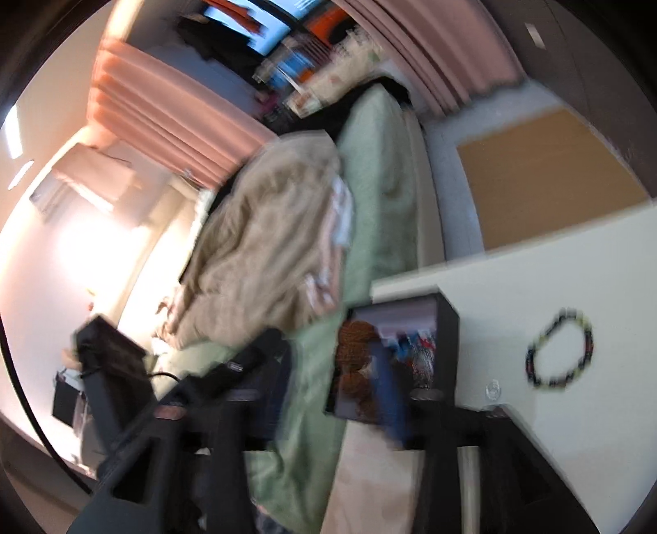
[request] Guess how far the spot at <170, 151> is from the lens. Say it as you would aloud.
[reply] sixty-five inches
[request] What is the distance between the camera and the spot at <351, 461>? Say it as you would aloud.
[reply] nine inches
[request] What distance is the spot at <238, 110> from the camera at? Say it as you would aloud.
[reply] fifty-five inches
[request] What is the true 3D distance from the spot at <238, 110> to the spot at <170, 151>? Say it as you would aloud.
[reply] thirty-two inches
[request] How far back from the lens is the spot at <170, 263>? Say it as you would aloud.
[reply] seventy-two inches
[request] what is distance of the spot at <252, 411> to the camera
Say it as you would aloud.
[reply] three inches
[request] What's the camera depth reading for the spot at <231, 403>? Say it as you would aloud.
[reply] three inches
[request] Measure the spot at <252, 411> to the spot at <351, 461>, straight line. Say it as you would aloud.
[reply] eight inches
